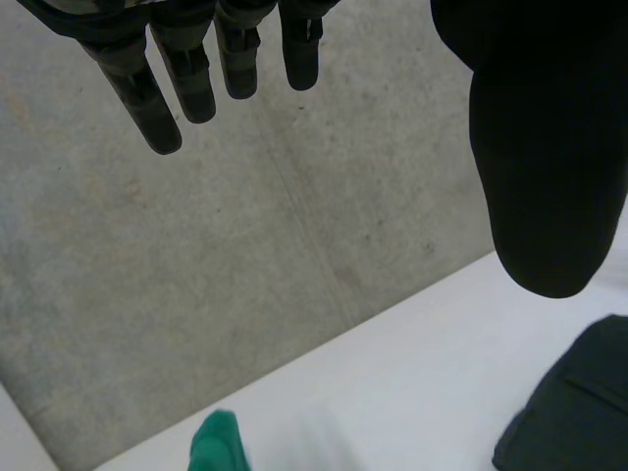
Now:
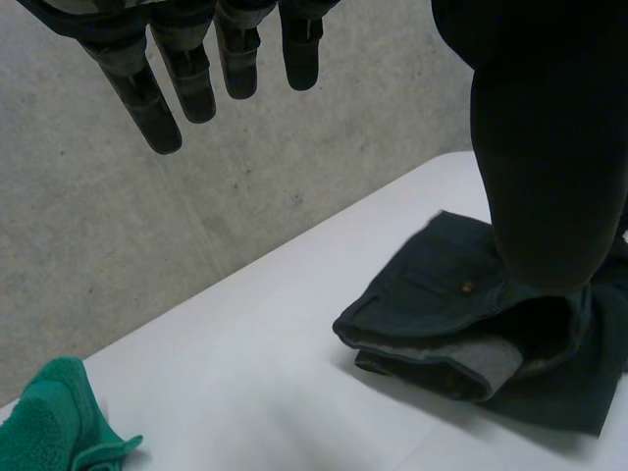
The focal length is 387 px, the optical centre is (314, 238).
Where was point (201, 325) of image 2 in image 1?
[334, 380]
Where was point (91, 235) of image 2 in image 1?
[238, 284]
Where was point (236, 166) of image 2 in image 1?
[369, 217]
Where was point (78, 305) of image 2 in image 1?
[224, 346]
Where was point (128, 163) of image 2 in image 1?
[271, 218]
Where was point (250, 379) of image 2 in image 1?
[392, 457]
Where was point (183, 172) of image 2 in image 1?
[319, 224]
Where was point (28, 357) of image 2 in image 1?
[183, 390]
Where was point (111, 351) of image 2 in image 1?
[249, 393]
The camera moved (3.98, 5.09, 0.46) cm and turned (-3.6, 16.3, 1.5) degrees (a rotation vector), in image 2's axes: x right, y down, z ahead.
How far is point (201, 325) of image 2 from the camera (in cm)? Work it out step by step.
Match in image 1: (334, 380)
Lens distortion: small
Corrected for the turn = (334, 380) rotated by (3.6, -16.3, -1.5) degrees = (226, 357)
Disparity in y = 357 - 325 = 32 px
Pixels from centre = 357 - 238 = 119 px
Depth = (focal length * move down - pixels from centre * move ahead) / disparity = (387 * 5.09 - 119 * 0.46) / 32 = (1969.83 - 54.74) / 32 = 1915.09 / 32 = 59.8 cm
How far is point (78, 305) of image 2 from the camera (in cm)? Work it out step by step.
Match in image 1: (224, 346)
Lens distortion: small
Corrected for the turn = (224, 346) rotated by (3.6, -16.3, -1.5) degrees = (102, 335)
Disparity in y = 335 - 305 = 30 px
Pixels from centre = 335 - 238 = 97 px
Depth = (focal length * move down - pixels from centre * move ahead) / disparity = (387 * 5.09 - 97 * 0.46) / 30 = (1969.83 - 44.62) / 30 = 1925.21 / 30 = 64.2 cm
